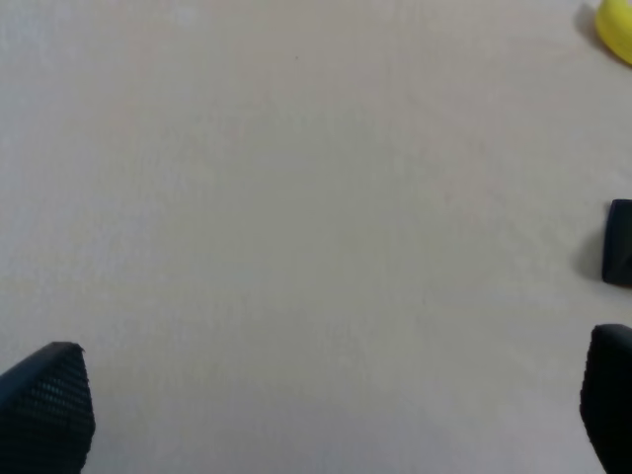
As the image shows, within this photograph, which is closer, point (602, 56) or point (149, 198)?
point (149, 198)

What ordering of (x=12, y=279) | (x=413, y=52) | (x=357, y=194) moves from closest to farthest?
(x=12, y=279) < (x=357, y=194) < (x=413, y=52)

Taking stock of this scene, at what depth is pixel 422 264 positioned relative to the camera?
16.05 inches

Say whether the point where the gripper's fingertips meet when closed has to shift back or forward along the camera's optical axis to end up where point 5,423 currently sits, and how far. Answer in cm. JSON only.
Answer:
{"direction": "back", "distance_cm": 2.9}

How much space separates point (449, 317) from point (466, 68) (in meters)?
0.231

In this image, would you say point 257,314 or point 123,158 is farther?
point 123,158

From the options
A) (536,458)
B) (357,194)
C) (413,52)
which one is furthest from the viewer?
(413,52)

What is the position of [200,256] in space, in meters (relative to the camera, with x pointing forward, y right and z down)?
(0.402, -0.079, 0.012)

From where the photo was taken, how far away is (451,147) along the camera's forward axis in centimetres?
46.2

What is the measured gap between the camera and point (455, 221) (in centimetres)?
42.6

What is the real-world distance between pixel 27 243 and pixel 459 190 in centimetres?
30.0

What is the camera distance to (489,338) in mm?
381

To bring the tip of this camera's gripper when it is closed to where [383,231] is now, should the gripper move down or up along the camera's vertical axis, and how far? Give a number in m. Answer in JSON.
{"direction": "up", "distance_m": 0.033}

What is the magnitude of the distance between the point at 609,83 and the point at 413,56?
16.4cm

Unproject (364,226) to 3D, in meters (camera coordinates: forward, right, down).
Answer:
(0.421, 0.032, -0.008)

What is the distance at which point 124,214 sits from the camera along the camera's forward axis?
1.363 ft

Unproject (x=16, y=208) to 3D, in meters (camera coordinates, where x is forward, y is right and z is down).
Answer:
(0.414, -0.206, -0.020)

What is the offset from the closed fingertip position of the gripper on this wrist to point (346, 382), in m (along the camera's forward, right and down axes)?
(0.242, 0.013, 0.059)

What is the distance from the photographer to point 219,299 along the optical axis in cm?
38.6

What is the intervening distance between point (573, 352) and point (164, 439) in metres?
0.251

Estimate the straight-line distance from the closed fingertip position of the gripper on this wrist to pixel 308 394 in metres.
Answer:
0.246

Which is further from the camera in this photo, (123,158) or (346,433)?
(123,158)

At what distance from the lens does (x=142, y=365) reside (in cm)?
36.1

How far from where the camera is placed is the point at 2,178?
1.397 feet

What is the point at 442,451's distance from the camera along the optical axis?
0.343 m

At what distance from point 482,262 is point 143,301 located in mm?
225

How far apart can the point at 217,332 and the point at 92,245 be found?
10.6cm
